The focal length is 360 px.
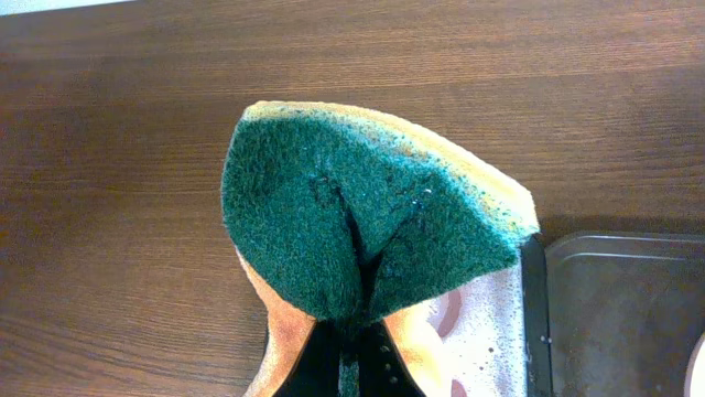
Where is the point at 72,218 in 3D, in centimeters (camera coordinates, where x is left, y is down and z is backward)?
(28.8, 2.0, -36.1)

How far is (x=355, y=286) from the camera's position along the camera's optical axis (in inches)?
3.18

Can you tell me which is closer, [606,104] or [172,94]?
[606,104]

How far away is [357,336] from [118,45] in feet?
1.637

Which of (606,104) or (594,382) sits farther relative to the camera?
(606,104)

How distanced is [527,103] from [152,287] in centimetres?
37.5

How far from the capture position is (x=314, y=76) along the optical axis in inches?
14.28

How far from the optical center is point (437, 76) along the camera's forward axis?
13.33 inches

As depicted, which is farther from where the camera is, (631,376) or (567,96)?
(567,96)

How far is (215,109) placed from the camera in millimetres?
371

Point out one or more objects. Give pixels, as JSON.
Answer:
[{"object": "green-and-yellow sponge", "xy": [365, 210]}]

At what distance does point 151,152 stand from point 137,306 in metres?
0.153

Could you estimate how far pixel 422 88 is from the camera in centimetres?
33.7

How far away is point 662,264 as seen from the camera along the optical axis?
0.258 meters

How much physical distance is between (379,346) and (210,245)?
28.9cm

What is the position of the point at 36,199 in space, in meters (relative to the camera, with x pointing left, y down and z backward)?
(0.338, 0.000, -0.377)

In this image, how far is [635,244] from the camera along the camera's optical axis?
262 mm

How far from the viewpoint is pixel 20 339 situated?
0.330 metres
